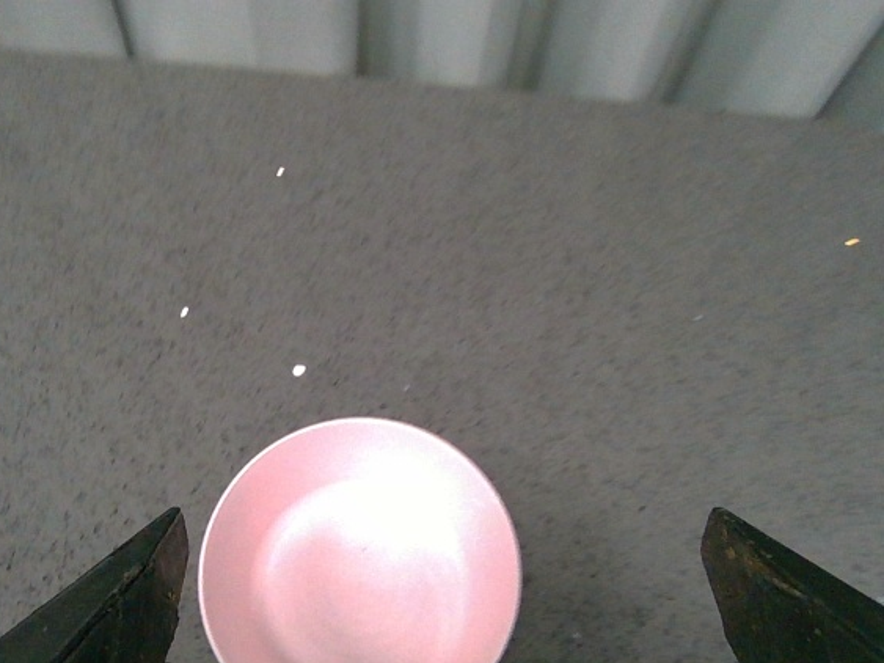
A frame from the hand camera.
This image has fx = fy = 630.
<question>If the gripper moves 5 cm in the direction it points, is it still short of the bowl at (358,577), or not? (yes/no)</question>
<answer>Yes</answer>
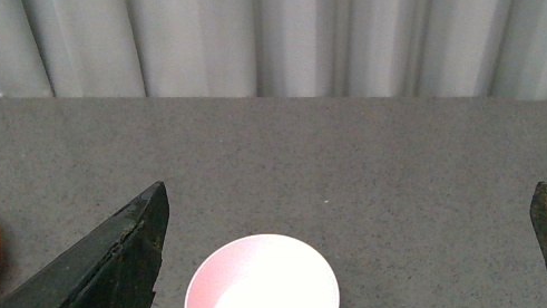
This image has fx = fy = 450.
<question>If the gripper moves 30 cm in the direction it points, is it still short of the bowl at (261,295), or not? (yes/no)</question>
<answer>No</answer>
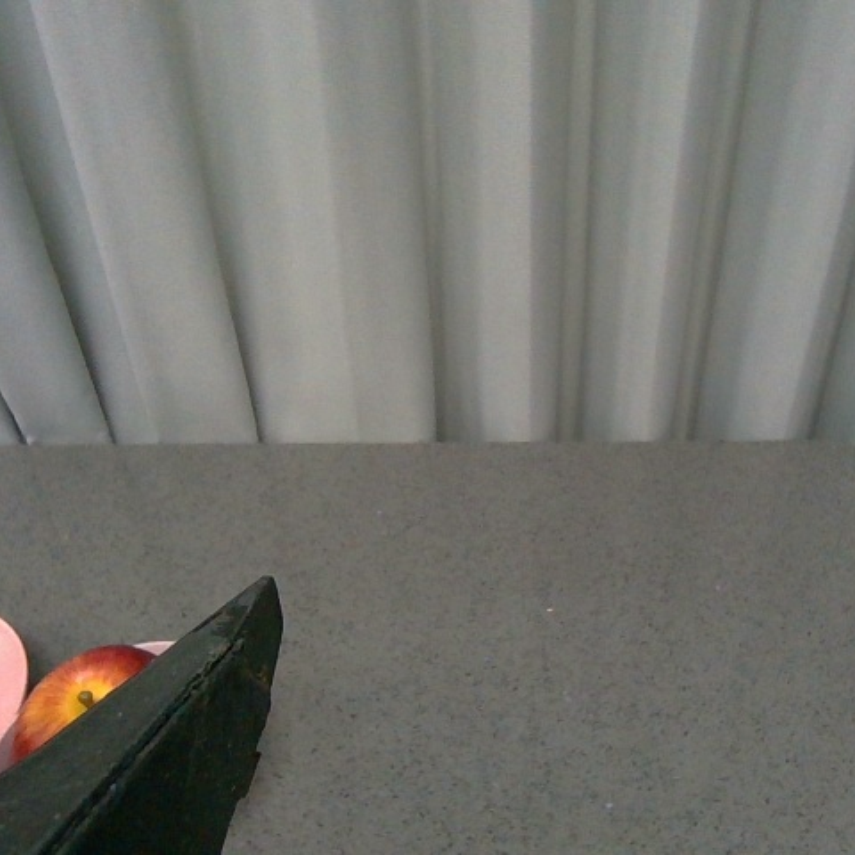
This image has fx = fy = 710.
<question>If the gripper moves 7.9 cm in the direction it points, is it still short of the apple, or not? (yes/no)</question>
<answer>Yes</answer>
